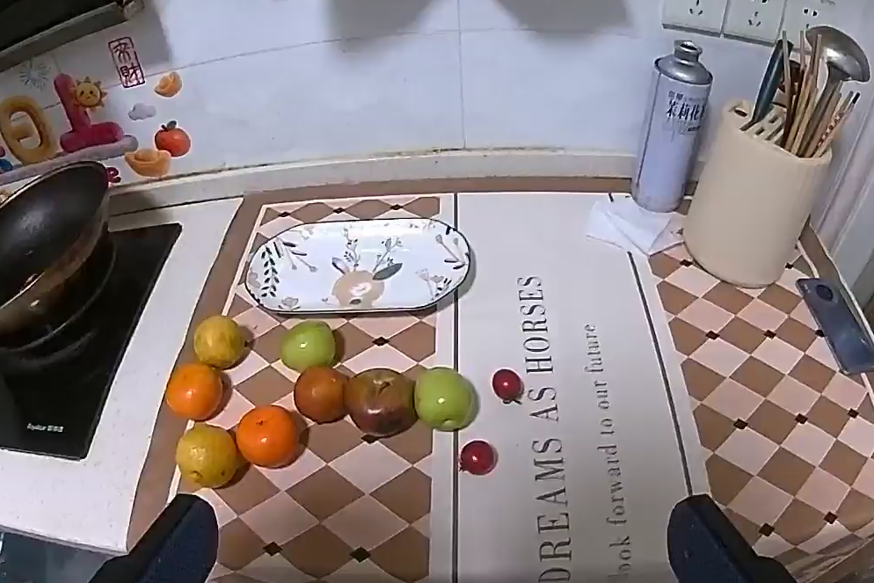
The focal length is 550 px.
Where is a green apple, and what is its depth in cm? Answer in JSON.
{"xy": [447, 403], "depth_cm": 50.2}
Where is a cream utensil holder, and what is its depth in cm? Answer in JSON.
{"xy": [755, 192], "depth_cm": 52.3}
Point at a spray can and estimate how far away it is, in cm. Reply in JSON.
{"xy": [682, 81], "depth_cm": 55.9}
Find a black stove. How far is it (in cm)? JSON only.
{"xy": [32, 395], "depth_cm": 56.9}
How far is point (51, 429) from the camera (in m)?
0.537
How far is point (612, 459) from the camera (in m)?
0.495
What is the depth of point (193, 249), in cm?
72.1
